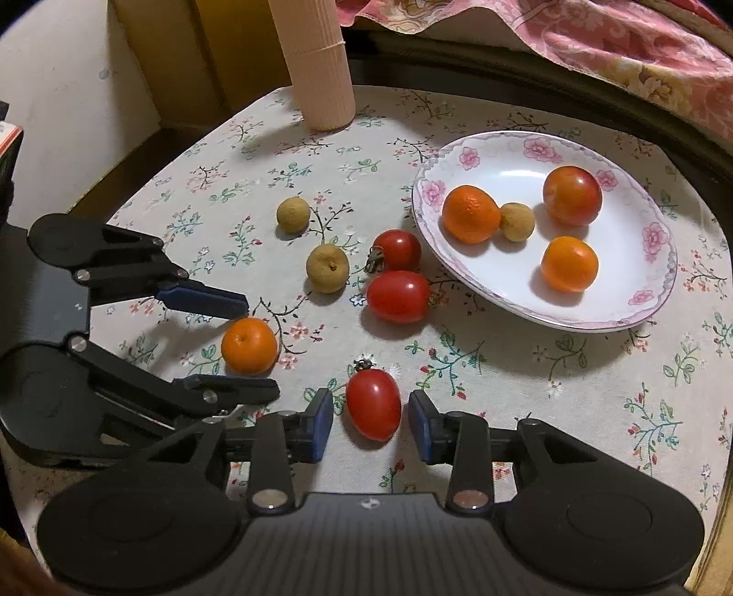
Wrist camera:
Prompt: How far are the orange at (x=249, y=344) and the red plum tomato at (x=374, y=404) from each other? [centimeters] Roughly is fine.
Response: 8 cm

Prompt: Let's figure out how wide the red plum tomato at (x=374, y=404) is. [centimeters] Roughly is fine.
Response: 2 cm

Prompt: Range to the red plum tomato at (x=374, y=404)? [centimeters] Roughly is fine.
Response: 14 cm

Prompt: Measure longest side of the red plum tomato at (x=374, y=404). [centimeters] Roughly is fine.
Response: 3 cm

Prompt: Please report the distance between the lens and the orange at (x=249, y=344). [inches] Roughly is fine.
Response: 7 in

